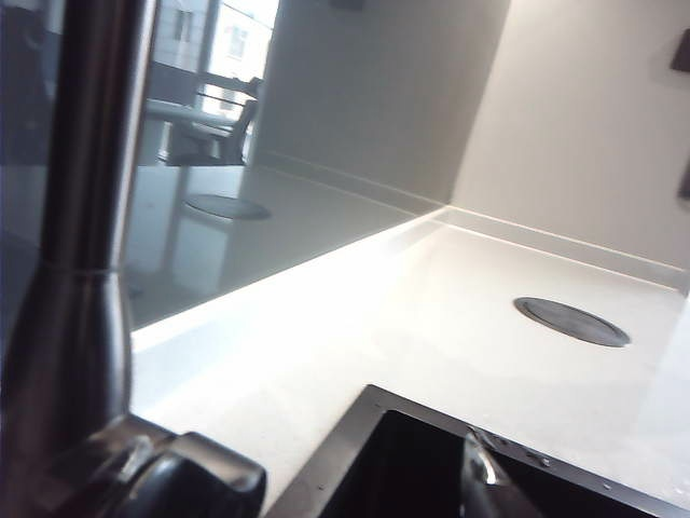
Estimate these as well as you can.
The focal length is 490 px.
1. What is the distance between the camera and the faucet at (119,479) (mm)? Roughly is fine.
About 84 mm
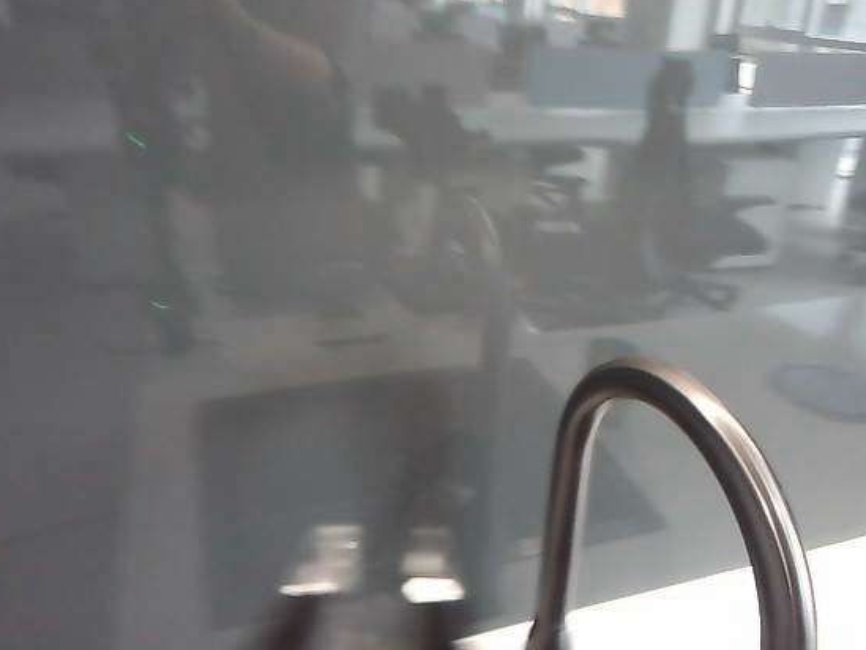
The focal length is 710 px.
2. What is the distance between the camera and the faucet at (675,393) (mm)? Roughly is fine.
About 363 mm
